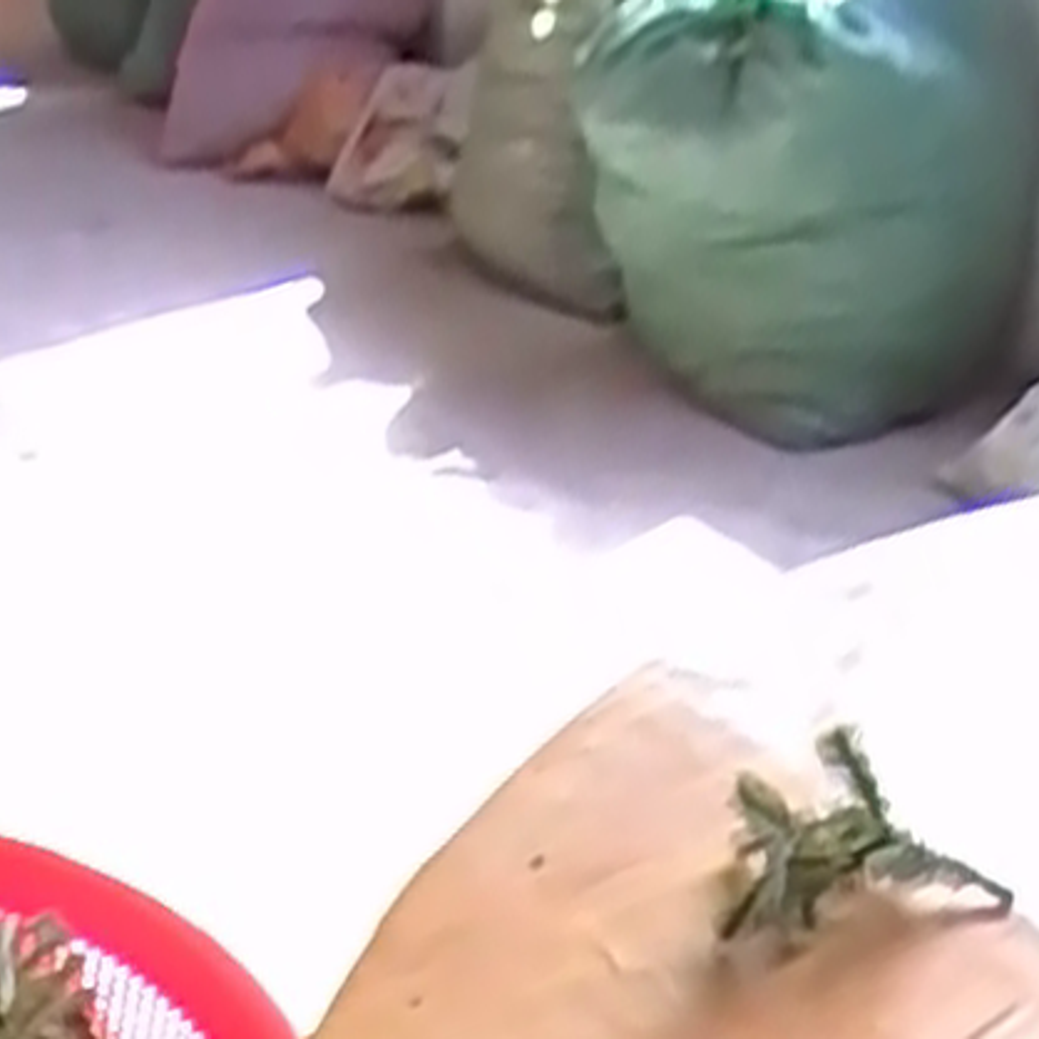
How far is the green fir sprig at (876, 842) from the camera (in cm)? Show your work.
Edge pixels: (736, 903), (1013, 903)
True size ≈ 6.8 cm
Size in pixels = 1013 - 736 = 277 px
Focal length ≈ 1900 px
Depth = focal length × true size / size in pixels = 1900 × 6.8 / 277 = 46.6 cm
